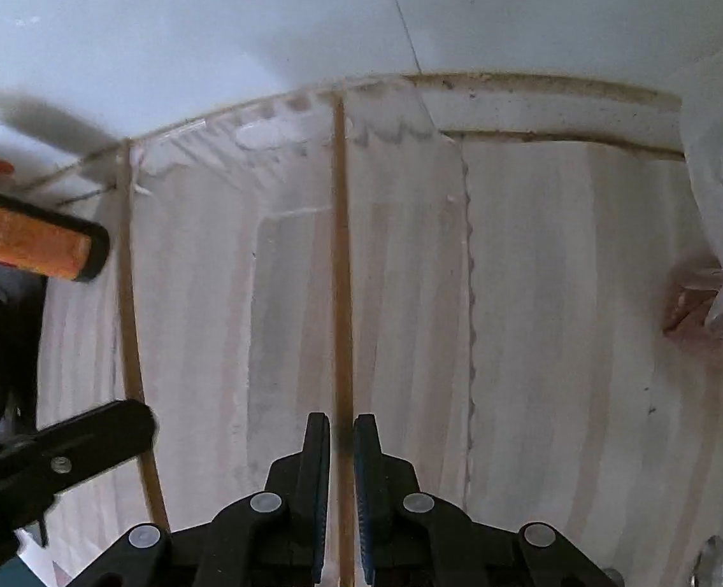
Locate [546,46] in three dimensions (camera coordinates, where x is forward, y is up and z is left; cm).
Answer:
(14.6, 12.0, -8.9)

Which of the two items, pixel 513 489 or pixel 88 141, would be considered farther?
pixel 88 141

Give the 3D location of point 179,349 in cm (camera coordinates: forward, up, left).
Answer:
(25.9, -3.9, 13.0)

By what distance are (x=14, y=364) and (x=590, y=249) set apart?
1.873 ft

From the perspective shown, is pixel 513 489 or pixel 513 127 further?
pixel 513 127

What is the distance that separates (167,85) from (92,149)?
132 mm

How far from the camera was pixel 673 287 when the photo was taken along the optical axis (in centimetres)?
16.8

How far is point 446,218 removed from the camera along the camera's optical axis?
0.711 ft

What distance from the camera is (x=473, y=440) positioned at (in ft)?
0.632

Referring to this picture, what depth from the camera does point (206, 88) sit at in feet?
0.672

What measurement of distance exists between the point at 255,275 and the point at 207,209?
0.236 ft

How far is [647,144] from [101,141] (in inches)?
15.42

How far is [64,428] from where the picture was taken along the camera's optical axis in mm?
83

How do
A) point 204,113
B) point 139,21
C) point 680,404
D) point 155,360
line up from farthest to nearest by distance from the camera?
point 155,360 → point 204,113 → point 680,404 → point 139,21

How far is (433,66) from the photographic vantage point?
0.180 m

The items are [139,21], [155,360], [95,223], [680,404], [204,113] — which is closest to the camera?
[139,21]

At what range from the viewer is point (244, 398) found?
0.237 meters

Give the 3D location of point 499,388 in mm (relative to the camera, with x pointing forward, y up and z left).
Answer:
(194, -49, -72)

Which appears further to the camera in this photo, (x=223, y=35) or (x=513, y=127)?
(x=513, y=127)

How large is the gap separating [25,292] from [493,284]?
0.501 meters

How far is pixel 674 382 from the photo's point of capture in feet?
0.532

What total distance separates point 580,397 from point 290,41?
0.234 meters

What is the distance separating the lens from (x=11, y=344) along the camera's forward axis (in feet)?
1.093
